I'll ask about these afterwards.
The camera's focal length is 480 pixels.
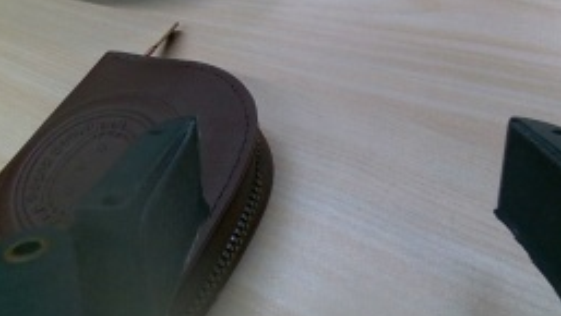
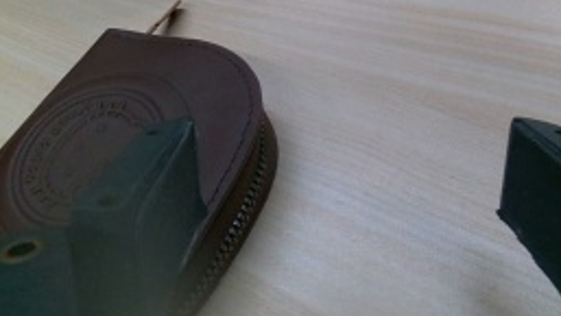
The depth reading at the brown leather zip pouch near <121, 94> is 16 centimeters.
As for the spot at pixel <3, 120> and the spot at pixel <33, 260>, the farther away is the spot at pixel <3, 120>.
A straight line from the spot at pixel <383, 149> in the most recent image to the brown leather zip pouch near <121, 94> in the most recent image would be 9 centimeters long.
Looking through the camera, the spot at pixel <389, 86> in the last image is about 17 centimeters away.
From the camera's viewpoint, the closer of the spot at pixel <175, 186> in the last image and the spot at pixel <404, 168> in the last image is the spot at pixel <175, 186> in the last image.
